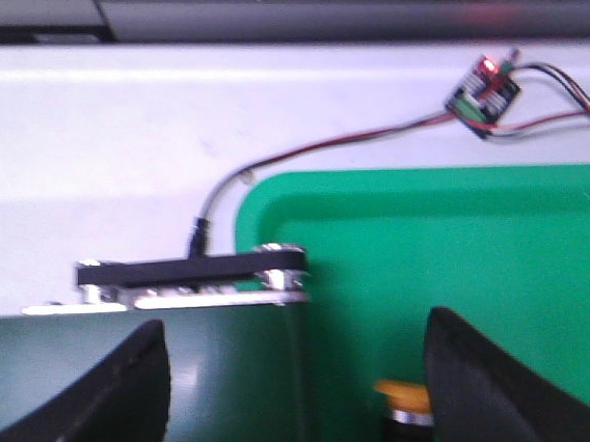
[INFO] pixel (535,332) to pixel (369,314) dist (cm): 10
[INFO] range to pixel (19,17) (cm): 29
[INFO] camera range to pixel (298,424) (cm): 22
[INFO] pixel (19,17) distance from pixel (298,424) (cm): 26
